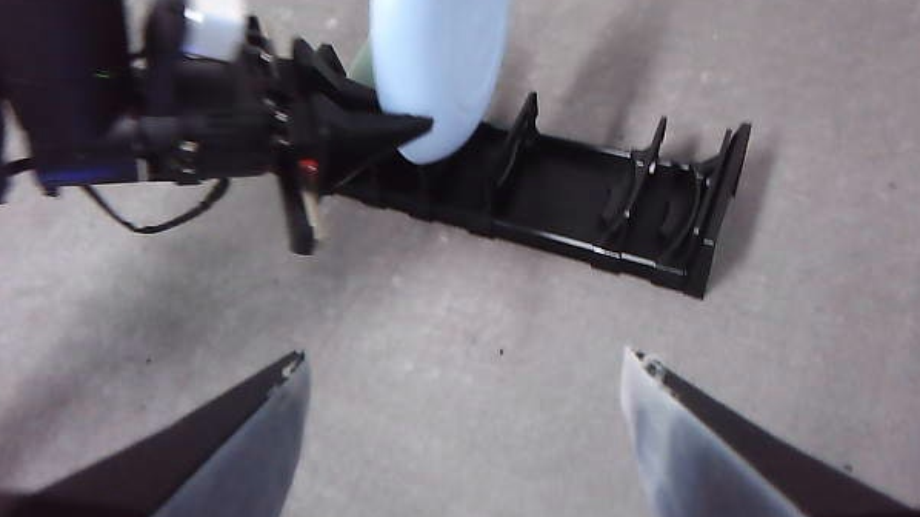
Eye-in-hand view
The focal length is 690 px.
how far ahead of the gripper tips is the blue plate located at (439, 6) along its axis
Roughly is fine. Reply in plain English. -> Counting only the direction the gripper points, the blue plate located at (439, 6) is ahead of the jaw tips by 348 mm.
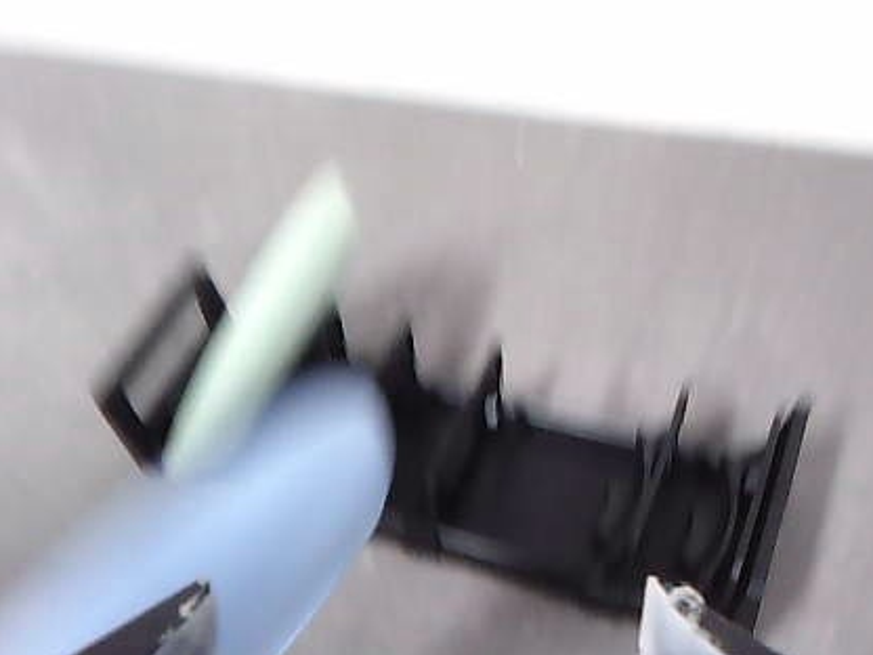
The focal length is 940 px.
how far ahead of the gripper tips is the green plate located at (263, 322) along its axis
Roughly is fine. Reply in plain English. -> Counting only the direction the gripper points, the green plate located at (263, 322) is ahead of the jaw tips by 364 mm.
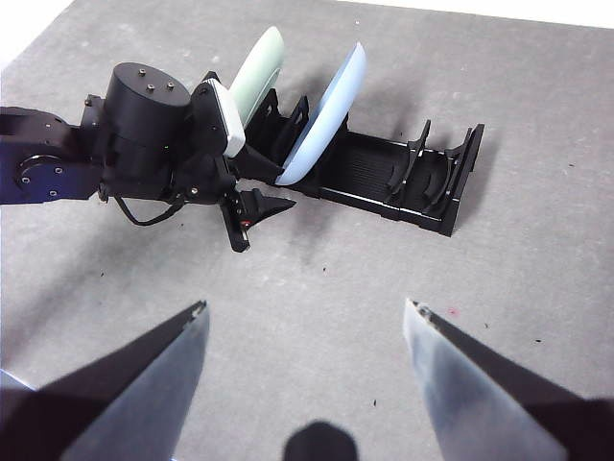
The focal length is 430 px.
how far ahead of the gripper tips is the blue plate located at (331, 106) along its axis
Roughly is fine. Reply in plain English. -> Counting only the direction the gripper points, the blue plate located at (331, 106) is ahead of the jaw tips by 345 mm.
